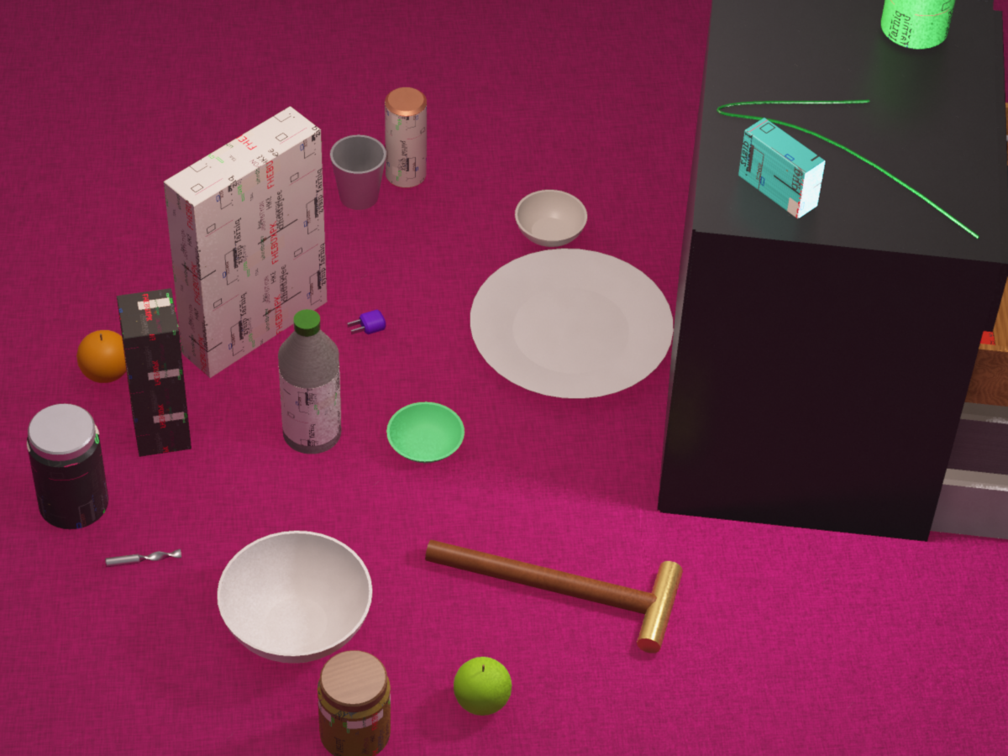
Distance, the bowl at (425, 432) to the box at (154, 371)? I get 0.34 m.
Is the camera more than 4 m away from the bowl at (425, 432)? no
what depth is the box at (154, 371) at I'd estimate 2.71 m.
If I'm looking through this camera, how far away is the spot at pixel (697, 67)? Close to 3.29 m.
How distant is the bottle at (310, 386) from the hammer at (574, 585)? That's roughly 0.38 m.
